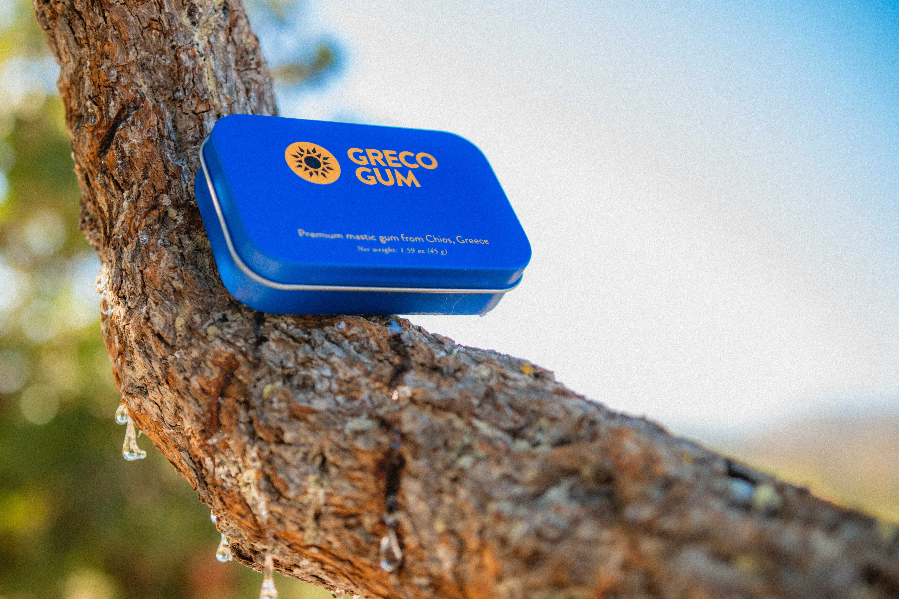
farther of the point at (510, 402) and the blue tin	the blue tin
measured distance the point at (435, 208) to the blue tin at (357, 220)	2.7 cm
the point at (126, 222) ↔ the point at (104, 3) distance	6.6 cm
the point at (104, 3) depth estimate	25.7 cm
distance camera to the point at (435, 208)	26.1 cm
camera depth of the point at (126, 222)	24.3 cm
